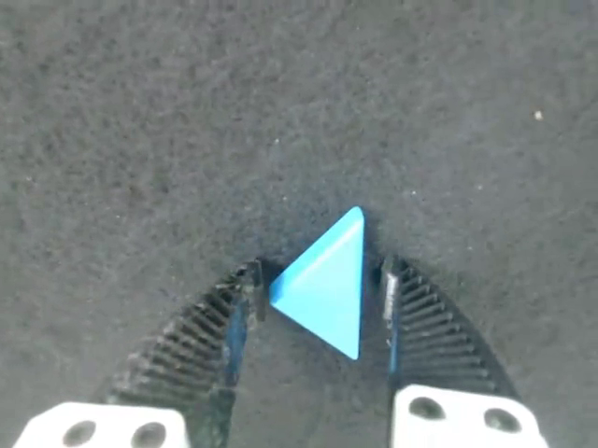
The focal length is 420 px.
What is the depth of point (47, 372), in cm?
14.2
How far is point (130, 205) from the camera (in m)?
0.111
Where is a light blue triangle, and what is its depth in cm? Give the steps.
Location: (328, 290)
Edges: (274, 279), (361, 283)
Apparent size = sqrt((361 - 274)^2 + (283 - 279)^2) = 87 px
Real size ≈ 2.5 cm
Distance = focal length * real size / apparent size = 420 * 2.5 / 87 = 12.1 cm
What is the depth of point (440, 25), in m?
0.090
